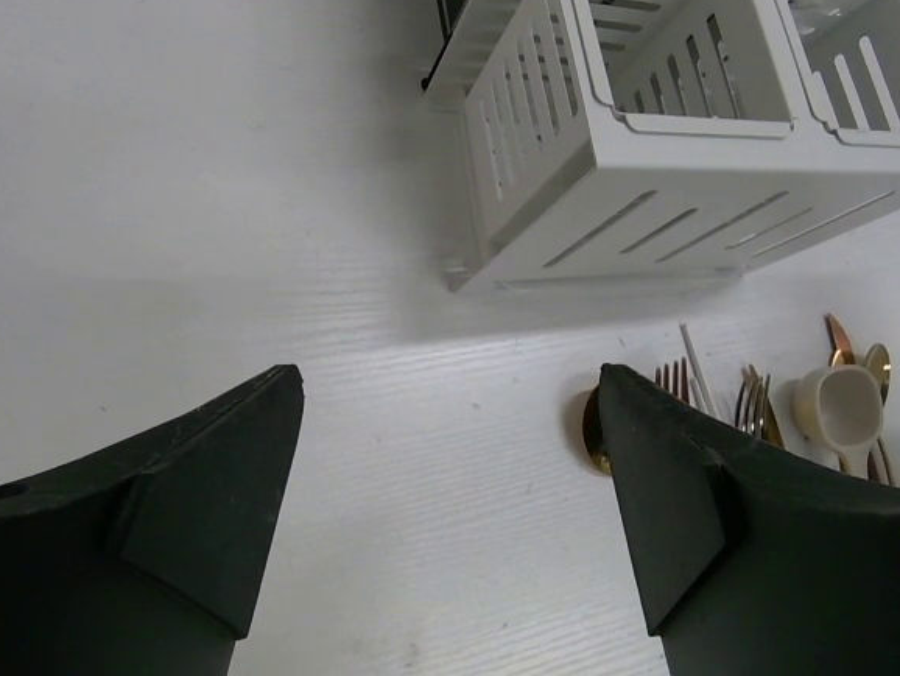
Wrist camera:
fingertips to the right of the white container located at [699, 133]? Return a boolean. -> false
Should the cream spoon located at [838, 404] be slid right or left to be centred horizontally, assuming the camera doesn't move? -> left
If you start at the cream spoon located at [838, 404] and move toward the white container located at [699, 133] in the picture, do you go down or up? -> up
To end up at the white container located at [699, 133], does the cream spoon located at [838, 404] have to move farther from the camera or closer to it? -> closer
